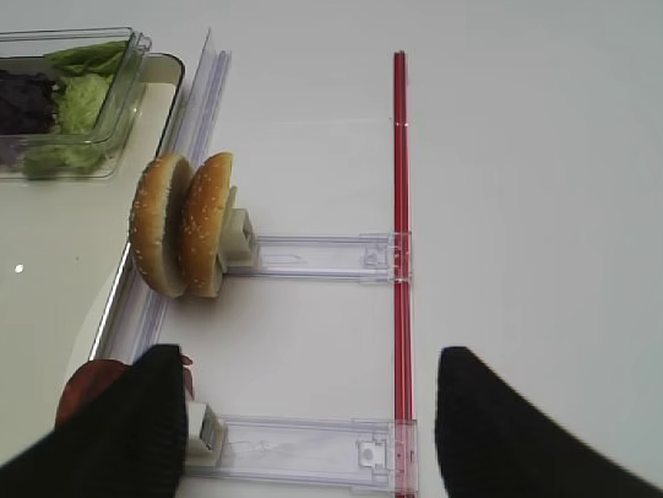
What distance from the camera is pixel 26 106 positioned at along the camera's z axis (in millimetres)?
496

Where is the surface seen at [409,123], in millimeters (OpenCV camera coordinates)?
(64, -103, 490)

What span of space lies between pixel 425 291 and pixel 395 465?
4.46 inches

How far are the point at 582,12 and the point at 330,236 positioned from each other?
0.344 m

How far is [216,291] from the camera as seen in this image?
1.242 ft

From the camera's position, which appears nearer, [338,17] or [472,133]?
[472,133]

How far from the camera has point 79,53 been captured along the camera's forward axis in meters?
0.505

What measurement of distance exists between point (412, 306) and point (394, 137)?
0.510 feet

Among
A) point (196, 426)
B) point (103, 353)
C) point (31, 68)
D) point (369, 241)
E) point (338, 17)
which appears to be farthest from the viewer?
point (338, 17)

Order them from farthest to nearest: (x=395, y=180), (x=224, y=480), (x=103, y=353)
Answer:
(x=395, y=180) > (x=103, y=353) > (x=224, y=480)

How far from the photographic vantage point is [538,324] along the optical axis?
37.9 centimetres

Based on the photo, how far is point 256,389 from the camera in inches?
14.26

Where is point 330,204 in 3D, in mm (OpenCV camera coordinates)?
(-1, -33, 444)

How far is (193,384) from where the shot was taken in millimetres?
99

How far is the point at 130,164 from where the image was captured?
0.479 m

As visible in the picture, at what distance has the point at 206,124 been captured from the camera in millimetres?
502

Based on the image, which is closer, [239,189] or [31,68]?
[239,189]

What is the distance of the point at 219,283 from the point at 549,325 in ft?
0.691

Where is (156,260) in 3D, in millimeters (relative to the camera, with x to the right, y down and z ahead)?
(-100, 7, 338)

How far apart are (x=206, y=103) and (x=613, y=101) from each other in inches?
13.31

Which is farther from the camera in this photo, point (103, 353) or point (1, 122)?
point (1, 122)

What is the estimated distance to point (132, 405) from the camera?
0.292 feet

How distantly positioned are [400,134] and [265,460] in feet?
0.892
